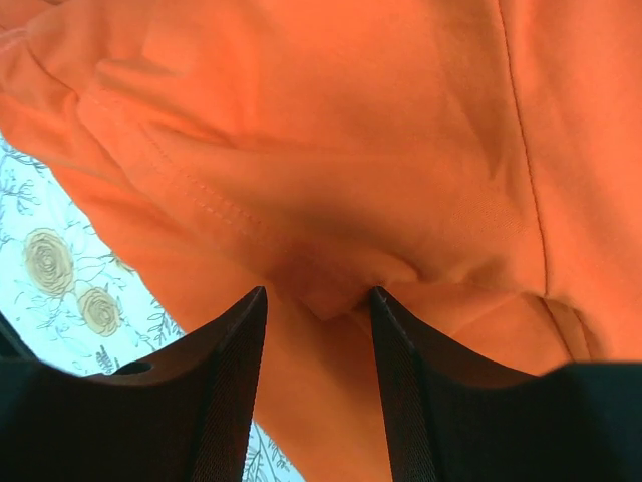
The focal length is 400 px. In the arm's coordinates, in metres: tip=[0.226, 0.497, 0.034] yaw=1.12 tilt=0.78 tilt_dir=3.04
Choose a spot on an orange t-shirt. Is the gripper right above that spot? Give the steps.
Orange t-shirt: pixel (439, 151)
Spot straight below the gripper: (319, 295)
Offset right in the picture ≈ 0.042 m
Offset up in the picture ≈ 0.053 m
Picture right, in the arm's axes = (cos(yaw), sin(yaw)) = (cos(1.12), sin(1.12)) = (0.436, 0.900)
Picture up, in the arm's axes = (-sin(yaw), cos(yaw)) = (-0.900, 0.436)
Move = offset right * picture right + offset up * picture up = 0.042 * (0.436, 0.900) + 0.053 * (-0.900, 0.436) = (-0.029, 0.061) m
Target = tip + move = (0.226, 0.497) + (-0.029, 0.061) = (0.197, 0.558) m
Length of the move = sqrt((-0.029)^2 + 0.061^2) = 0.068 m
Lined up (within 0.02 m)? 0.068 >= 0.02, so no
